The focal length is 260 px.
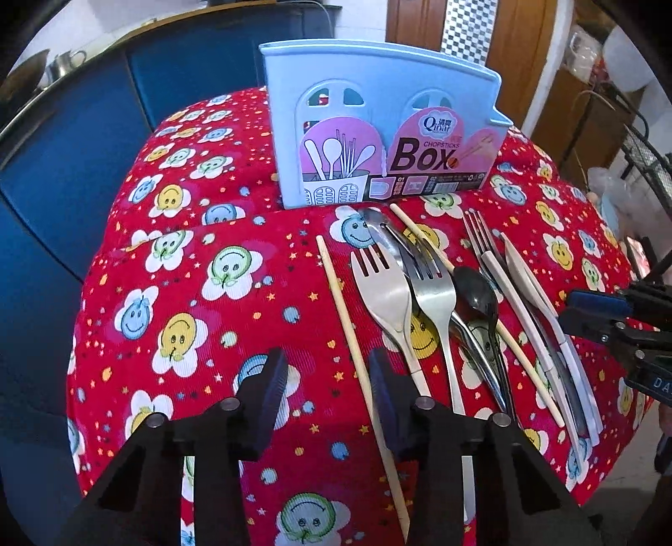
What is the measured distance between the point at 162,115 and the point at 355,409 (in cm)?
74.4

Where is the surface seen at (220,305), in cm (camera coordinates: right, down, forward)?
(-6.3, 1.0, 13.9)

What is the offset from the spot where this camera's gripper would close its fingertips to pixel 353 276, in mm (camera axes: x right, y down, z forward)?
(13, -41, 17)

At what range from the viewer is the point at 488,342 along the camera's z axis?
0.410 ft

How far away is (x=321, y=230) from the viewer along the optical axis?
164mm

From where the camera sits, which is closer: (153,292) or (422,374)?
(422,374)

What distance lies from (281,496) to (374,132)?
7.76 inches

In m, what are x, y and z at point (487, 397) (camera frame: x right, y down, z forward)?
(0.084, 0.059, 0.112)

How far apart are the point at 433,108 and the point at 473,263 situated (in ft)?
0.339

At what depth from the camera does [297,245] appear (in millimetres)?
159

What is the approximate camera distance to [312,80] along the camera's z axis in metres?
0.101

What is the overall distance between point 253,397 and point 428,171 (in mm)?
179

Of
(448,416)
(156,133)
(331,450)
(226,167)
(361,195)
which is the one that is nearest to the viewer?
(448,416)

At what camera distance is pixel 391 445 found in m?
0.073

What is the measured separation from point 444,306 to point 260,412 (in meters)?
0.103

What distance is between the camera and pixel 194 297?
14.2 centimetres

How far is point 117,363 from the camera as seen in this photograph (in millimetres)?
118

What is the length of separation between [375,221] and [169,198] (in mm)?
176

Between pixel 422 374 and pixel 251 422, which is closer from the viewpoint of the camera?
pixel 251 422

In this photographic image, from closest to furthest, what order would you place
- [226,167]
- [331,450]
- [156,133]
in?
[331,450], [226,167], [156,133]

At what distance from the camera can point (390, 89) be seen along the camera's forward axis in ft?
0.357

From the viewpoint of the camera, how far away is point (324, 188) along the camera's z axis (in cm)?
16.4

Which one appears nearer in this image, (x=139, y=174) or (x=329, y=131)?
(x=329, y=131)

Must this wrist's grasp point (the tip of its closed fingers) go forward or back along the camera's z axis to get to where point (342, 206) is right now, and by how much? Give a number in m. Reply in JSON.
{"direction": "forward", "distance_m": 0.044}

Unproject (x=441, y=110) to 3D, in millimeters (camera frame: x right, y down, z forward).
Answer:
(69, -109, 122)

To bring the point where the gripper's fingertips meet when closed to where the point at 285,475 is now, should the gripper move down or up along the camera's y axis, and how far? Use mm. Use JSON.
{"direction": "down", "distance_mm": 53}

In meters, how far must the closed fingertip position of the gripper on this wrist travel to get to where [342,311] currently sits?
0.024
